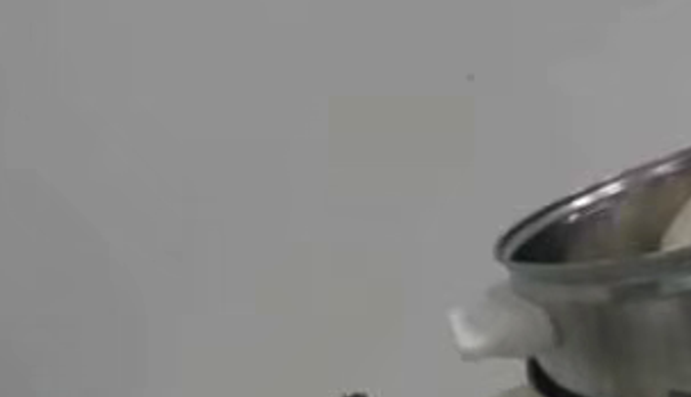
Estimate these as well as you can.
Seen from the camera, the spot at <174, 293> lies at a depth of 72.0 cm.
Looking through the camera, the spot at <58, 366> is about 73.2 cm away.
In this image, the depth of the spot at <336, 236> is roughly 70.7 cm.
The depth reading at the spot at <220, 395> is 72.4 cm.
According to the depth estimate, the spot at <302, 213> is 70.8 cm from the camera.
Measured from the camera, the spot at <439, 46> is 68.8 cm away.
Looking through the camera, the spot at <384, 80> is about 69.4 cm away.
